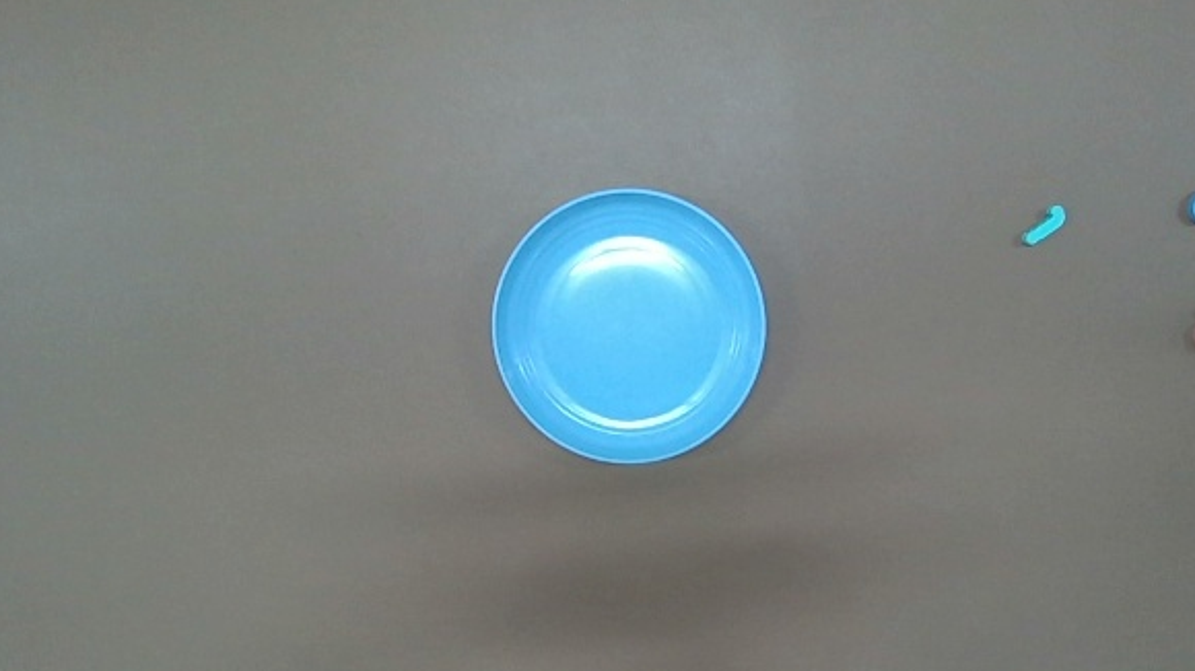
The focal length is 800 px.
Teleop here, how wide is the blue plate so I can set the jaws? (in millimeters)
Answer: 200
what is distance of the blue plate to the camera
(in millimeters)
Answer: 595
